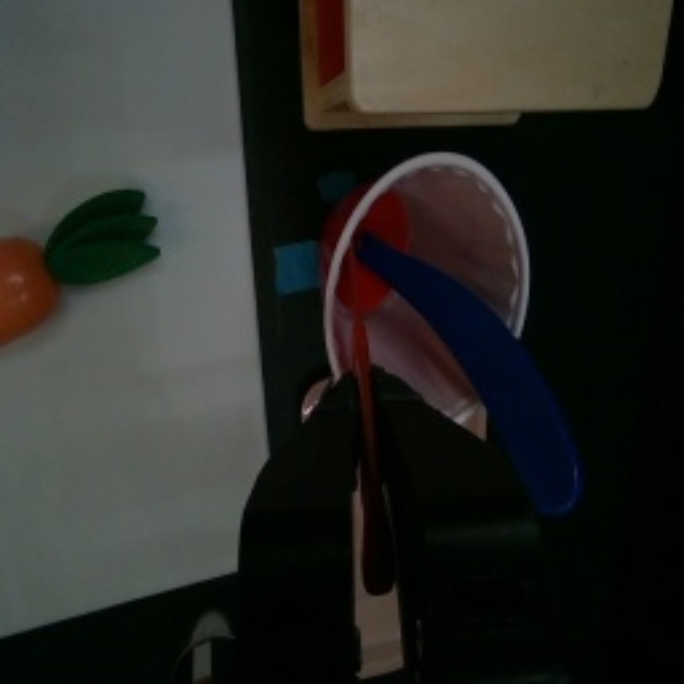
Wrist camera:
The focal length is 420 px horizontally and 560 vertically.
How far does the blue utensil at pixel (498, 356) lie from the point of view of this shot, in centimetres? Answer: 19.5 centimetres
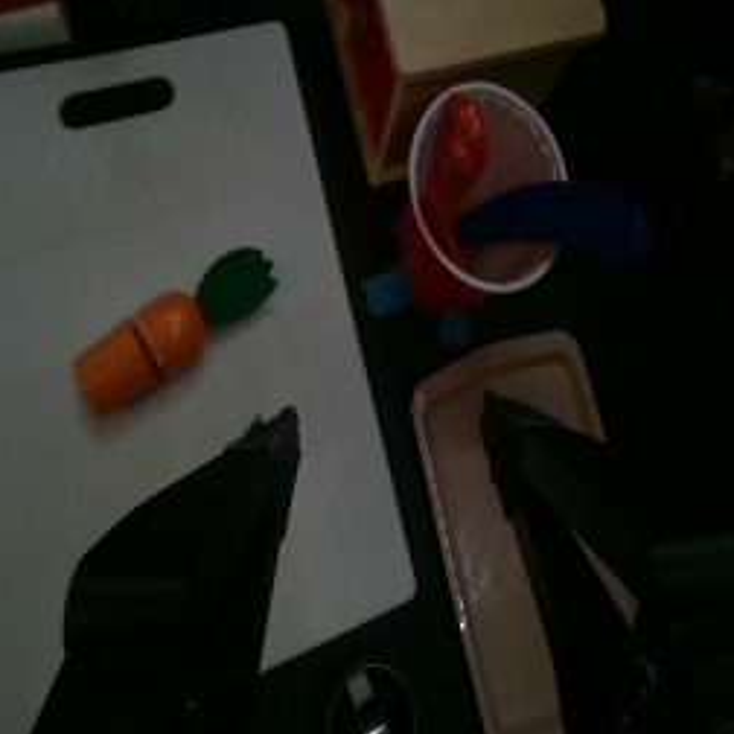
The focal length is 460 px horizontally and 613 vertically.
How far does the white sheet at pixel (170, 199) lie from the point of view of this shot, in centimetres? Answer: 33.1 centimetres
